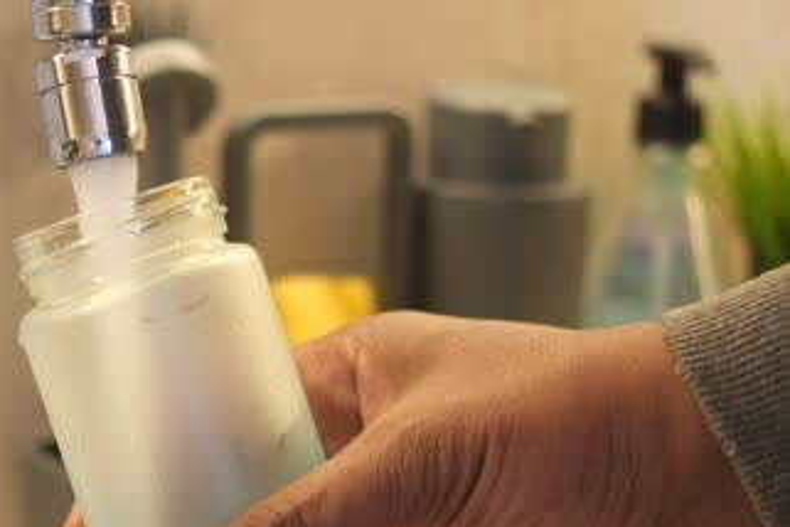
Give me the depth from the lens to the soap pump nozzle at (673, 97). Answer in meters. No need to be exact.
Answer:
1.2 metres
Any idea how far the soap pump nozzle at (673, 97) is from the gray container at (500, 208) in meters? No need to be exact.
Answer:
0.1 metres
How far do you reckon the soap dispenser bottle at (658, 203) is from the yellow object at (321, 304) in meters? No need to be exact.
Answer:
0.2 metres
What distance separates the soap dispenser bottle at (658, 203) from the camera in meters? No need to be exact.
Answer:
1.2 metres
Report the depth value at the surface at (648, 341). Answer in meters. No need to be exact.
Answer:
0.9 metres
